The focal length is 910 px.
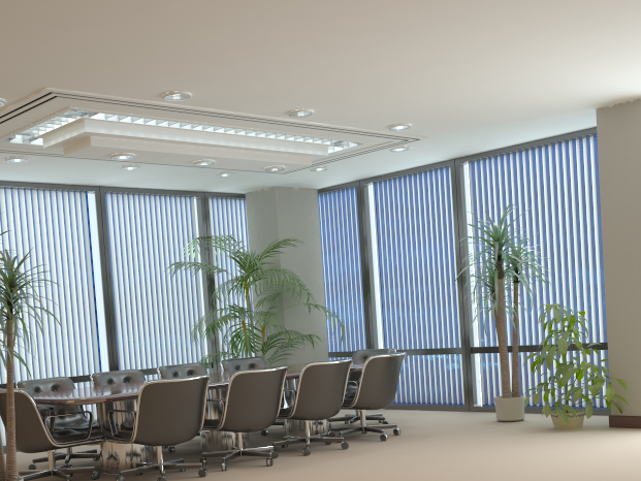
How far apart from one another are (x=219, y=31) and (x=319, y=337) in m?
7.23

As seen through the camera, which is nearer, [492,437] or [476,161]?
[492,437]

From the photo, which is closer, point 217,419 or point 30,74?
point 30,74

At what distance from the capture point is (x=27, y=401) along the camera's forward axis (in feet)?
23.1

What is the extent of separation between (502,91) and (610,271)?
2172 millimetres

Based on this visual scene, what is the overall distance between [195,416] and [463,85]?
3454 mm

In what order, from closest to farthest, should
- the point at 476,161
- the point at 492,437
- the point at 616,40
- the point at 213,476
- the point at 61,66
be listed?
the point at 61,66, the point at 616,40, the point at 213,476, the point at 492,437, the point at 476,161

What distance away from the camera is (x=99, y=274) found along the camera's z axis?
11.0 meters

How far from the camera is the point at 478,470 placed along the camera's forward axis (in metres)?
6.92

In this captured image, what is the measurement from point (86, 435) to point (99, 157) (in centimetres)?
257

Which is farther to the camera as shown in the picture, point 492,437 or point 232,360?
point 232,360

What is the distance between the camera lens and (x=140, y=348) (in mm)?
11284

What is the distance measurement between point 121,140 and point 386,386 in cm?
345

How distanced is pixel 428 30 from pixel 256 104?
198 centimetres

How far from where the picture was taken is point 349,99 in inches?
309

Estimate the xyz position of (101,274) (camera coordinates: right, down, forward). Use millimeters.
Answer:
(-2646, 395, 10919)

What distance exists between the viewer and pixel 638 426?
28.5ft

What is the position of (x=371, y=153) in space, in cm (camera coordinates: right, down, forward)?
(55, -94, 1036)

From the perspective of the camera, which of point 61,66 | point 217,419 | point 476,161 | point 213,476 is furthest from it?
point 476,161

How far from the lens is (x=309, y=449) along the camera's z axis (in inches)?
323

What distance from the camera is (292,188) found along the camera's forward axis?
40.9 feet

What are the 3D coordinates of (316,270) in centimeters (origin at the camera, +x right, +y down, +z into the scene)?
(-6, 42, 1262)

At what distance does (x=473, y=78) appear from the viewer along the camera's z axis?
756 cm
